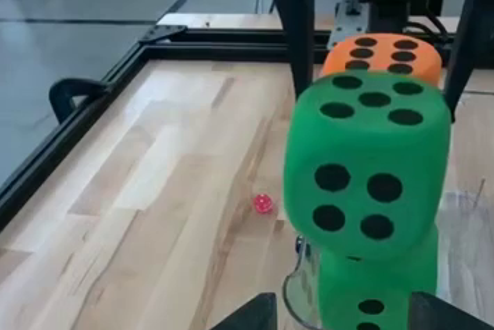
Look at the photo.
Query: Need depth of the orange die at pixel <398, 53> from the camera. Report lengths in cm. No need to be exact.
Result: 32 centimeters
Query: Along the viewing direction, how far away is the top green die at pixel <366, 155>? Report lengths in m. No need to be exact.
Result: 0.21 meters
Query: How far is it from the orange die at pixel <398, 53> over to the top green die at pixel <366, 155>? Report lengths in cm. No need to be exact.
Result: 15 centimeters
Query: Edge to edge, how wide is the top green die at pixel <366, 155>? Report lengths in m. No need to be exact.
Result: 0.08 meters
